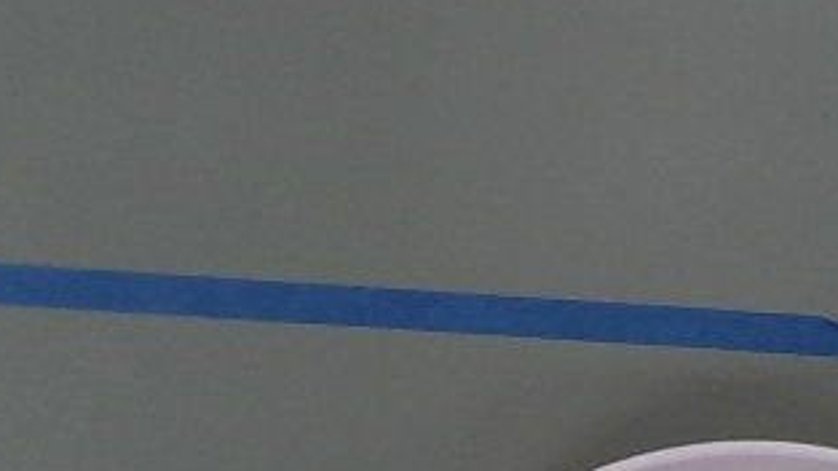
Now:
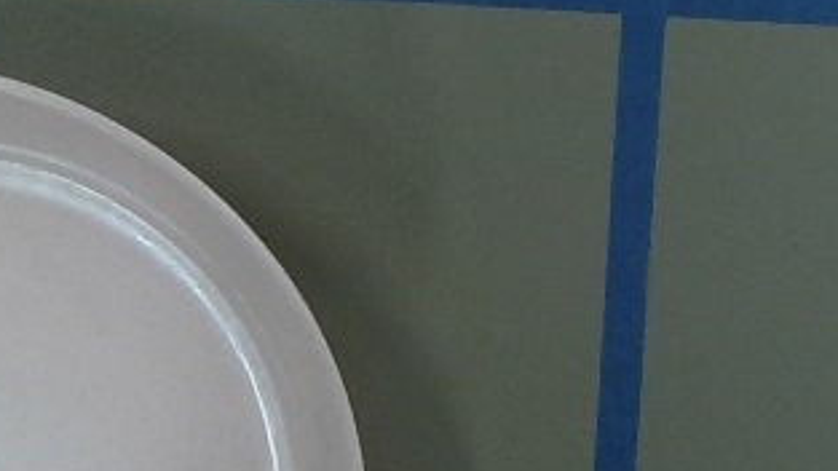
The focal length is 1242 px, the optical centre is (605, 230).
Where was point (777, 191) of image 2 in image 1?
out of view
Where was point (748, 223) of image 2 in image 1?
out of view
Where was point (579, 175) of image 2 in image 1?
out of view
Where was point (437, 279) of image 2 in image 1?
out of view
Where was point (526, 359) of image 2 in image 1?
out of view
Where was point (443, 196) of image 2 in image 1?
out of view
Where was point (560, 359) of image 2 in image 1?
out of view
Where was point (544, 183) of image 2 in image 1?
out of view
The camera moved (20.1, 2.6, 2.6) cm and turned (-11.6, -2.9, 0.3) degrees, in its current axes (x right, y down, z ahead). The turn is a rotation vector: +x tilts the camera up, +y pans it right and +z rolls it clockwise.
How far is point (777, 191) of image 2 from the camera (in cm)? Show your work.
Match in image 1: out of view, so can't triangulate
Depth ≈ 29.3 cm
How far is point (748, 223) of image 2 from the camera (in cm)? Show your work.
Match in image 1: out of view, so can't triangulate
Depth ≈ 29.4 cm
